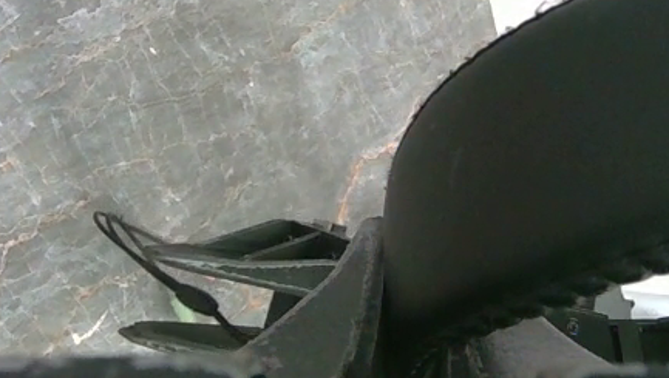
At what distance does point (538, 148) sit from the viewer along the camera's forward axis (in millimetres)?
73

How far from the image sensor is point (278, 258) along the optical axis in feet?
1.022

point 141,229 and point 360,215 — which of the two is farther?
point 360,215

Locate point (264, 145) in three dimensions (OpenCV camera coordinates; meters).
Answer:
(-0.050, -0.033, 0.506)

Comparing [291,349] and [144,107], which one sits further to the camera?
[144,107]

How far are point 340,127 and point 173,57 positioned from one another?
0.161 m

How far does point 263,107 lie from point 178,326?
0.794 ft

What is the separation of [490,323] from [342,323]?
0.072 ft

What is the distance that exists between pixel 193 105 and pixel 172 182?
0.056m

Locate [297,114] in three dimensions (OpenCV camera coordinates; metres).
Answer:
(-0.028, -0.059, 0.531)

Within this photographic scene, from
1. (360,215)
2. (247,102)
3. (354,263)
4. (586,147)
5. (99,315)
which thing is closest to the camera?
(586,147)

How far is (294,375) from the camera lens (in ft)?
0.239

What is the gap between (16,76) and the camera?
38.4cm

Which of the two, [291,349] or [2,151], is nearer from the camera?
[291,349]

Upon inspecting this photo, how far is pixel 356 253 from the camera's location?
4.78 inches

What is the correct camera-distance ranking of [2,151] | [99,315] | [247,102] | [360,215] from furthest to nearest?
[360,215] > [247,102] > [99,315] > [2,151]

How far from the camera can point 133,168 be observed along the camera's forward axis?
1.406 ft

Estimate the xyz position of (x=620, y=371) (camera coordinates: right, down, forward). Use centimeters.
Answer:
(1.5, 0.9, 3.3)

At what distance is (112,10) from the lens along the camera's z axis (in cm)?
42.7

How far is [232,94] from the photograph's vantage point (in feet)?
1.601

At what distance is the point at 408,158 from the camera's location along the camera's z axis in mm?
97

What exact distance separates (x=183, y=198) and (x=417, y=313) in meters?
0.380

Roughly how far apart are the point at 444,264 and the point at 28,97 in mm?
360
